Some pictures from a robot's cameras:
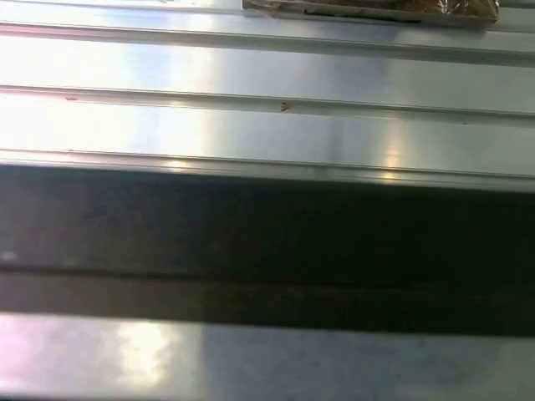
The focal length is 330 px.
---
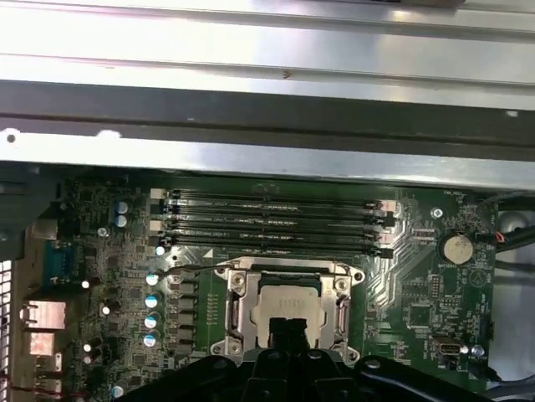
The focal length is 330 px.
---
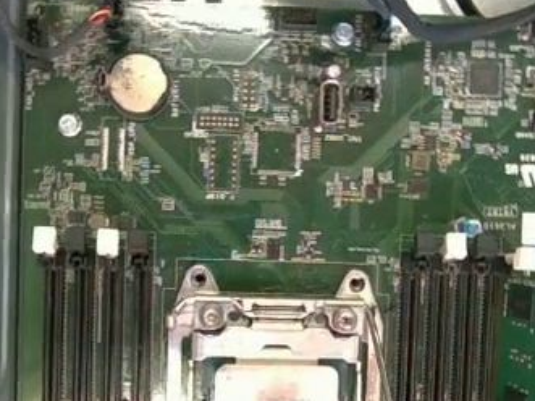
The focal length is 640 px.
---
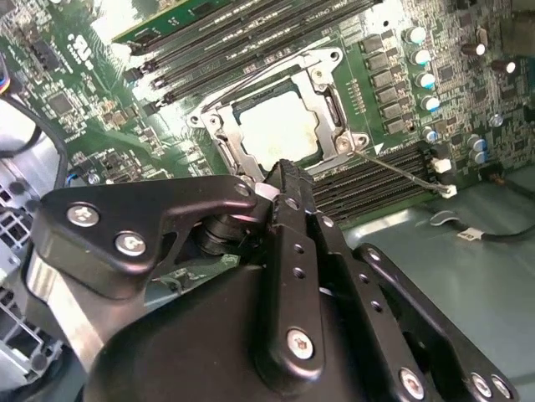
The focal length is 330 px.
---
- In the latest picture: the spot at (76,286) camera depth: 6.7 centimeters
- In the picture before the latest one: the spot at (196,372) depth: 21.8 centimeters
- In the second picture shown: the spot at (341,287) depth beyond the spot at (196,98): 14.6 centimeters
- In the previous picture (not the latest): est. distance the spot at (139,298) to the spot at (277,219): 5.5 centimeters
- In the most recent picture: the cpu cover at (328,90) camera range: 20.2 centimeters
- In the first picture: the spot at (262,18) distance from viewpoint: 20.9 centimeters
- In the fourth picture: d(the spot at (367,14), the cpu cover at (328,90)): 4.5 centimeters
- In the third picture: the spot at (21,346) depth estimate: 21.7 centimeters
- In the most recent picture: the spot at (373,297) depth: 8.6 centimeters
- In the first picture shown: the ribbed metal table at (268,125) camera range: 20.3 centimeters
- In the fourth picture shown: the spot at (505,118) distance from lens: 20.8 centimeters
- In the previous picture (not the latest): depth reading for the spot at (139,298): 21.9 centimeters
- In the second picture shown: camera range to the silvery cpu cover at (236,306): 22.2 centimeters
